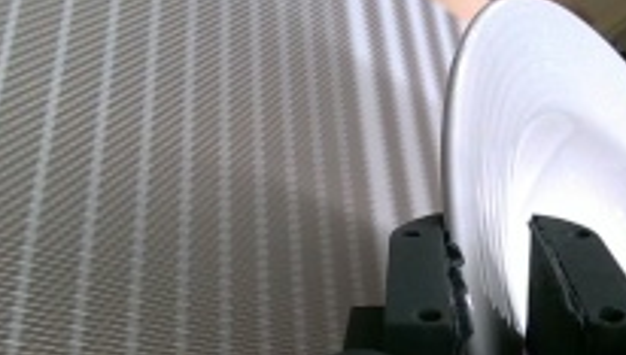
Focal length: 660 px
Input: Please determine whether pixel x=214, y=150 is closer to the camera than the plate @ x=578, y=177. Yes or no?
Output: no
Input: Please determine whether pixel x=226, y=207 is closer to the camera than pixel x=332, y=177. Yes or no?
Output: yes
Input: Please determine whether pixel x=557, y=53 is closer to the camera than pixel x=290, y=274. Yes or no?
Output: yes
